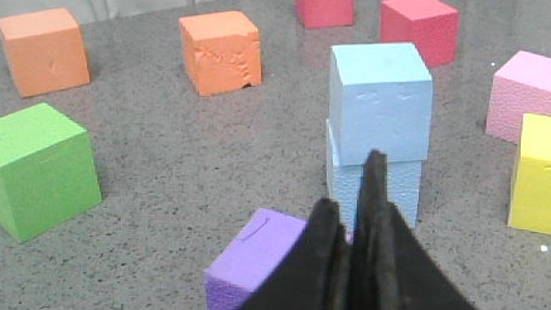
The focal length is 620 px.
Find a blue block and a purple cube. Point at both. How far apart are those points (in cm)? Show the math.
Blue block: pixel (381, 82), depth: about 37.9 cm
Purple cube: pixel (238, 271), depth: about 32.0 cm
Difference in the image plane: about 12.5 cm
Depth difference = 37.9 - 32.0 = 5.9 cm
Total distance = sqrt(difference in the image plane^2 + depth difference^2) = sqrt(12.5^2 + 5.9^2) = 13.8 cm
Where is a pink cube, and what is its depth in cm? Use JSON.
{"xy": [535, 82], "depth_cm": 51.5}
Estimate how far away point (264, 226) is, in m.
0.351
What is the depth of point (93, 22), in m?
0.757
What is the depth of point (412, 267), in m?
0.092
